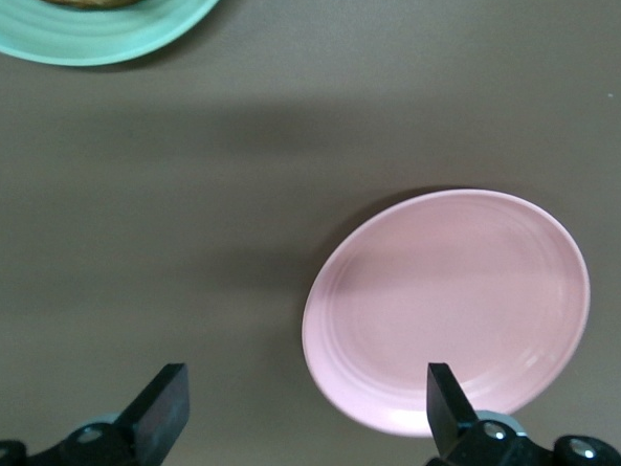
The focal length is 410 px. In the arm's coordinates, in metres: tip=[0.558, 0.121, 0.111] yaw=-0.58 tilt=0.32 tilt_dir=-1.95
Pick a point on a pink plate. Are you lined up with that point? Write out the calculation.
Pink plate: pixel (469, 280)
Spot straight below the gripper: (306, 245)
Error right in the picture ≈ 0.113 m
Error up in the picture ≈ -0.032 m
Picture right, in the arm's axes = (cos(yaw), sin(yaw)) = (cos(-0.58), sin(-0.58)) = (0.836, -0.548)
Picture up, in the arm's axes = (-sin(yaw), cos(yaw)) = (0.548, 0.836)
Move = error right × picture right + error up × picture up = 0.113 × (0.836, -0.548) + (-0.032) × (0.548, 0.836) = (0.077, -0.089) m
Target = tip + move = (0.558, 0.121) + (0.077, -0.089) = (0.635, 0.032) m
Length of the move = √(0.077² + (-0.089)²) = 0.118 m
Lined up (within 0.02 m)? 0.118 ≥ 0.02, so no
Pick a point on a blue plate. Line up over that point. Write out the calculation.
Blue plate: pixel (36, 30)
Spot straight below the gripper: (306, 245)
Error right in the picture ≈ -0.130 m
Error up in the picture ≈ 0.133 m
Picture right, in the arm's axes = (cos(yaw), sin(yaw)) = (cos(-0.58), sin(-0.58)) = (0.836, -0.548)
Picture up, in the arm's axes = (-sin(yaw), cos(yaw)) = (0.548, 0.836)
Move = error right × picture right + error up × picture up = -0.130 × (0.836, -0.548) + 0.133 × (0.548, 0.836) = (-0.036, 0.182) m
Target = tip + move = (0.558, 0.121) + (-0.036, 0.182) = (0.522, 0.303) m
Length of the move = √((-0.036)² + 0.182²) = 0.186 m
Lined up before the move (within 0.02 m)? 0.186 ≥ 0.02, so no
